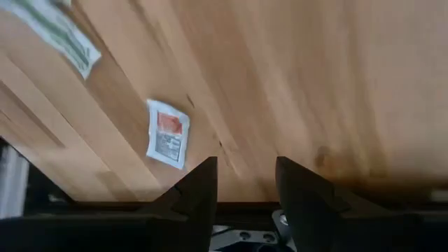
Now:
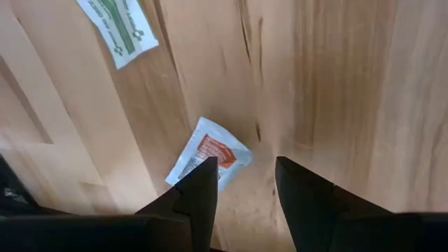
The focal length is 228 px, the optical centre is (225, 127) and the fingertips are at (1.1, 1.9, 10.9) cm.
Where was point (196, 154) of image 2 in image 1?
[158, 129]
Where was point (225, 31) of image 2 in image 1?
[137, 32]
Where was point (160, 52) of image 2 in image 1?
[106, 59]
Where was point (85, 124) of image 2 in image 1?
[81, 126]
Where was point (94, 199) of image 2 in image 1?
[110, 186]
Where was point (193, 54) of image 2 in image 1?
[126, 53]
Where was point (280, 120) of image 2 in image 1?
[199, 87]
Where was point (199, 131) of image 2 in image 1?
[153, 111]
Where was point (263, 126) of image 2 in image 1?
[191, 94]
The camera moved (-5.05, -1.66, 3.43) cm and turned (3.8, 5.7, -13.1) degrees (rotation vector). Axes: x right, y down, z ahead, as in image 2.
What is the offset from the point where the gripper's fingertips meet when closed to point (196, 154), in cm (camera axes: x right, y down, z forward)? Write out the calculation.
In image 1: (158, 129)
Lens distortion: small
Corrected for the turn = (158, 129) rotated by (-3.8, -5.7, 13.1) degrees = (132, 126)
Parallax in x = 132 - 196 = -64 px
Pixels from centre = 132 - 225 = -93 px
Depth = (focal length * move right - pixels from centre * move ahead) / parallax = (228 * (-5.05) - (-93) * 3.43) / (-64) = (-1151.4 - (-318.99)) / (-64) = -832.41 / (-64) = 13.0 cm
Right of the camera = (x - centre x) * depth / focal length = (196 - 225) * 13.0 / 228 = -1.7 cm
Down from the camera = (y - centre y) * depth / focal length = (154 - 127) * 13.0 / 228 = 1.5 cm
From the fingertips = (right, down, depth) - fingertips = (-1.7, 1.5, 13.0) - (1.1, 1.9, 10.9) = (-2.8, -0.4, 2.1) cm
If I closed now, would that point be between the fingertips? no
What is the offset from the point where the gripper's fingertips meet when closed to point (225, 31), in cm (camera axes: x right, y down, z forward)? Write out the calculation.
In image 1: (137, 32)
Lens distortion: small
Corrected for the turn = (137, 32) rotated by (-3.8, -5.7, 13.1) degrees = (136, 26)
Parallax in x = 136 - 225 = -89 px
Pixels from centre = 136 - 225 = -89 px
Depth = (focal length * move right - pixels from centre * move ahead) / parallax = (228 * (-5.05) - (-89) * 3.43) / (-89) = (-1151.4 - (-305.27)) / (-89) = -846.13 / (-89) = 9.5 cm
Right of the camera = (x - centre x) * depth / focal length = (225 - 225) * 9.5 / 228 = 0.0 cm
Down from the camera = (y - centre y) * depth / focal length = (31 - 127) * 9.5 / 228 = -4.0 cm
From the fingertips = (right, down, depth) - fingertips = (0.0, -4.0, 9.5) - (1.1, 1.9, 10.9) = (-1.1, -5.9, -1.4) cm
If I closed now, would that point be between the fingertips? no
